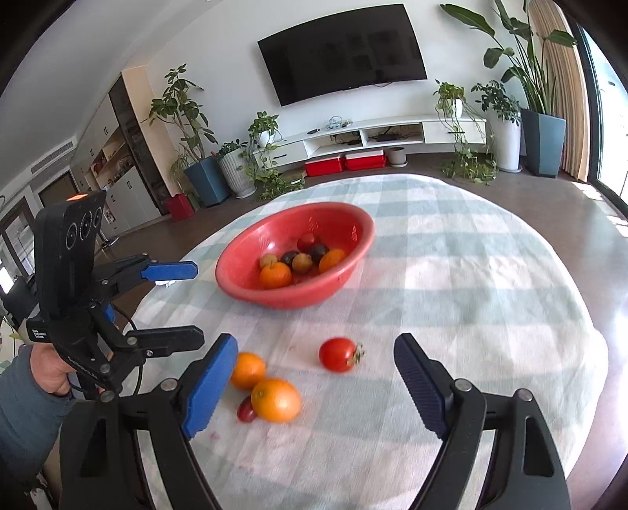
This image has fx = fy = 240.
The range from the camera to the red basket is 299 millimetres.
The tomato measures 34 millimetres across.
The Euclidean distance from the red basket at column 355, row 228 to the tomato at column 337, row 354 measures 169 millimetres.
The depth of the tomato is 186 millimetres.
